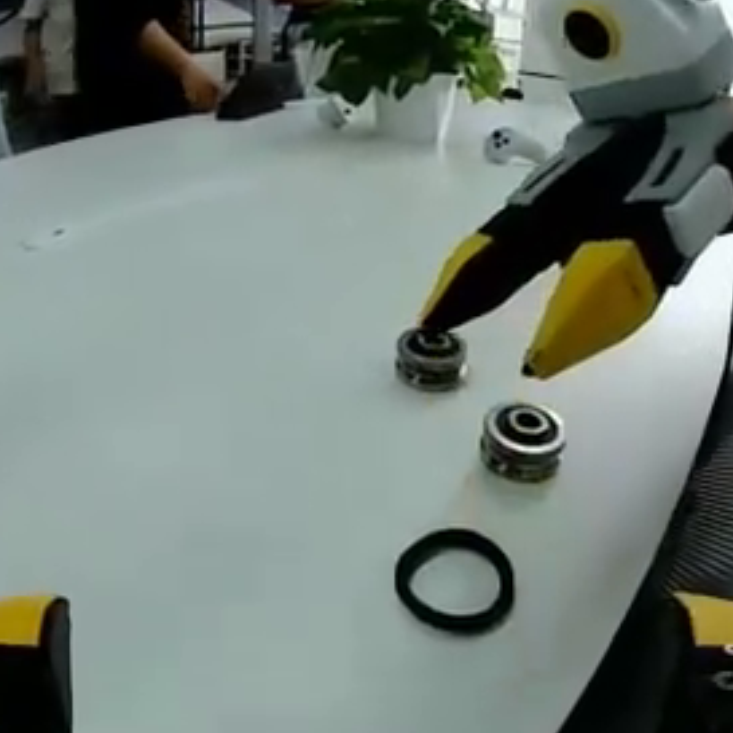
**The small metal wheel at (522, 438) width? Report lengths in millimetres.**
40

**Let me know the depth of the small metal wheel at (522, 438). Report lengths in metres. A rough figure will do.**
0.26

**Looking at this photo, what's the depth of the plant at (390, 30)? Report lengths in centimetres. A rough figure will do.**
82

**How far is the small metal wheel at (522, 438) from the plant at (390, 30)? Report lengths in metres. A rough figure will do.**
0.79

